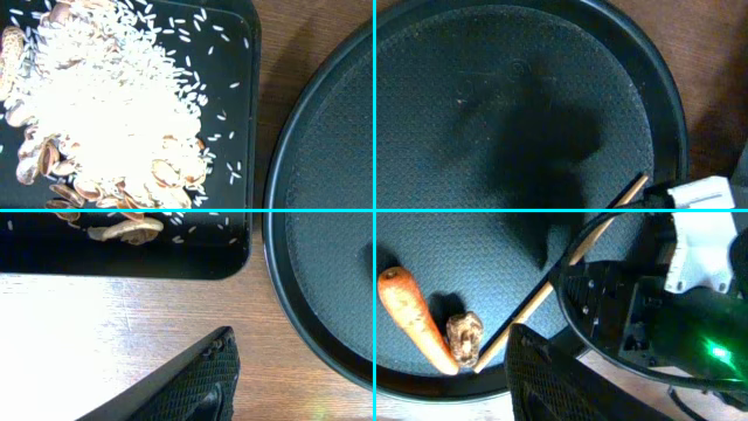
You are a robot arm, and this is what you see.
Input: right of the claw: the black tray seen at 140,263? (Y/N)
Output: N
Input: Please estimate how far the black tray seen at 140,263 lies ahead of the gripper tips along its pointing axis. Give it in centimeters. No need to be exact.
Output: 15 cm
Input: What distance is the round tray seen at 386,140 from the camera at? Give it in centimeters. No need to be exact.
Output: 29 cm
